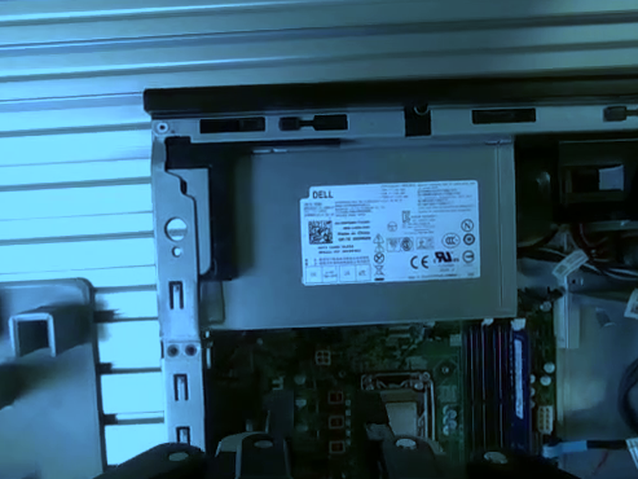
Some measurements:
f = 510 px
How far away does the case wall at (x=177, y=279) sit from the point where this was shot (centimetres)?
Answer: 20.4cm
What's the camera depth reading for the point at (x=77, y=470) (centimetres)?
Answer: 35.9cm
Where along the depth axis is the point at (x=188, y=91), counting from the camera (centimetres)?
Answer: 20.9cm
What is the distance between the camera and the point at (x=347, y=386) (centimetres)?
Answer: 36.6cm
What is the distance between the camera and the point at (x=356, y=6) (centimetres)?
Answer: 37.7cm
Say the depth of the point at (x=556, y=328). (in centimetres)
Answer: 38.8cm
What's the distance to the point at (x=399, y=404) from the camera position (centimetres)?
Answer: 36.5cm
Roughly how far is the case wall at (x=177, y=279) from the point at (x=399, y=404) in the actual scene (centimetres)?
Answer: 22.3cm
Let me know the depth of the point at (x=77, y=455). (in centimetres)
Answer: 35.9cm
